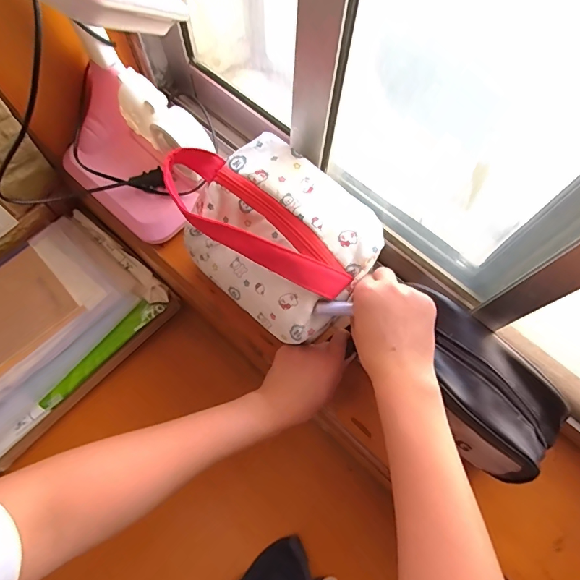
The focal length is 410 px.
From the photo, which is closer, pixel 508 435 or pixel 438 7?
pixel 508 435

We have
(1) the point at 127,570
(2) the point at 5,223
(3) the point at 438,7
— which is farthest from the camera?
(2) the point at 5,223

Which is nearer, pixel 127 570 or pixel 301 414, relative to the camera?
pixel 301 414

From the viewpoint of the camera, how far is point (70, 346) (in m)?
0.575

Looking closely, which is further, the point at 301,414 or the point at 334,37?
the point at 301,414

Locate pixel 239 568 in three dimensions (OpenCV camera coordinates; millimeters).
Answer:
(-68, 370, 543)

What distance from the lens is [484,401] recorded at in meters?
0.371

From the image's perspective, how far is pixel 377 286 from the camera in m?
0.381

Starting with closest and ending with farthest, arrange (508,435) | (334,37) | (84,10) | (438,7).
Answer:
(84,10)
(334,37)
(508,435)
(438,7)

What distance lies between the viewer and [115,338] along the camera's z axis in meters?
0.584

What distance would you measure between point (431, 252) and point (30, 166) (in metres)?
0.552

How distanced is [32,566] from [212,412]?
0.580 feet

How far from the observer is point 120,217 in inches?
20.84

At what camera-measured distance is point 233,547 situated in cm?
55.3

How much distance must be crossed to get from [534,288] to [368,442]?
25.3 centimetres

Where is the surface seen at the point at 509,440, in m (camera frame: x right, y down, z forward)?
(0.197, 0.135, 0.366)

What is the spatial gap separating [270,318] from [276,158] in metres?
0.169

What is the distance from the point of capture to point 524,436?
37.2cm

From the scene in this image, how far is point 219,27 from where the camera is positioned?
66.7 cm

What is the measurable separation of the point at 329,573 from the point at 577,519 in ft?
0.989

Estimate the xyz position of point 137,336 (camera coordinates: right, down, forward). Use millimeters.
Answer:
(-226, 69, 605)

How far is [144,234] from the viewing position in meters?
0.533

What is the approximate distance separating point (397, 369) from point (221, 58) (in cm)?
62.7
